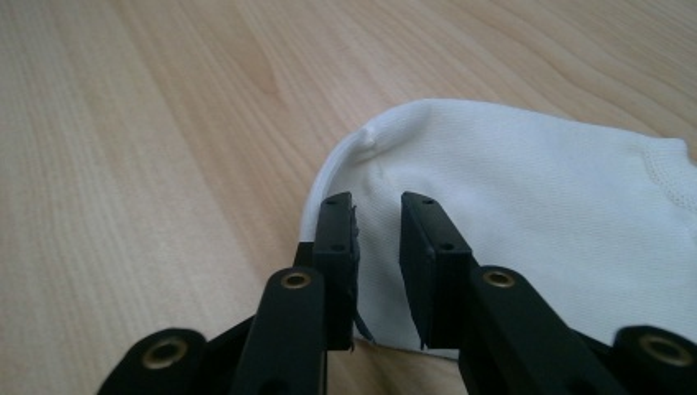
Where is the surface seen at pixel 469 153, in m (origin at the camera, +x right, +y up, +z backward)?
(0.037, 0.014, -0.109)

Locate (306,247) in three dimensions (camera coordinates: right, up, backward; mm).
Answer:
(-9, -12, -84)

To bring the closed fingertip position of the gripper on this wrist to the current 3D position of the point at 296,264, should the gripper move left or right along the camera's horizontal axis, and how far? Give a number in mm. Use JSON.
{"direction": "left", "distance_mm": 20}

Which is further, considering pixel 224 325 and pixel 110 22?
pixel 110 22

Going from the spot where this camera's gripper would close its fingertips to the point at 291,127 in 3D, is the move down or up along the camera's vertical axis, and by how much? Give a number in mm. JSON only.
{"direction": "up", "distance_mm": 35}

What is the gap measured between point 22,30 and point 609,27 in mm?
266

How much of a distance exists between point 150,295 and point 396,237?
0.076m

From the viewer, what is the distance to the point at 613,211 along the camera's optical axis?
9.9 cm

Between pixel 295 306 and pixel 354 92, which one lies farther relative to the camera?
pixel 354 92

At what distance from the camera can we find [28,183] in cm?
12.5

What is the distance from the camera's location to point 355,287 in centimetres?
7.9

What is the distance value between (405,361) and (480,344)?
0.039 metres

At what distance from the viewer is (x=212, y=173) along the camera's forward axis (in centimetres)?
12.6

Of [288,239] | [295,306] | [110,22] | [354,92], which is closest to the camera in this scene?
[295,306]

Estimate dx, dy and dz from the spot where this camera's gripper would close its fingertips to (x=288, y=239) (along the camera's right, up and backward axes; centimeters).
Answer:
(-2.8, -0.5, -0.2)

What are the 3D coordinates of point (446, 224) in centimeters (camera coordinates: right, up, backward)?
(2.2, -0.6, -8.0)

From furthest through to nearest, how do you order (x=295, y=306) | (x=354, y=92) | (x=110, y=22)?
(x=110, y=22) > (x=354, y=92) > (x=295, y=306)

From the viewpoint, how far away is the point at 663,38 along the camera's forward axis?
15.7 centimetres

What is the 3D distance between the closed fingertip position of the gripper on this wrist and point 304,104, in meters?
0.059

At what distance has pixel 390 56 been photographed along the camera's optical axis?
152mm

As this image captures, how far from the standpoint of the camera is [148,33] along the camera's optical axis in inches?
6.30

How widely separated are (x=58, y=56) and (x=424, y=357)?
0.619ft

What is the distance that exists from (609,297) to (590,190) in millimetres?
30

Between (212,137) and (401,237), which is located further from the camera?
(212,137)

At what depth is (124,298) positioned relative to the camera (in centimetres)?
10.6

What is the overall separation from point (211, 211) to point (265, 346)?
0.249ft

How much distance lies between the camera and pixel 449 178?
107 millimetres
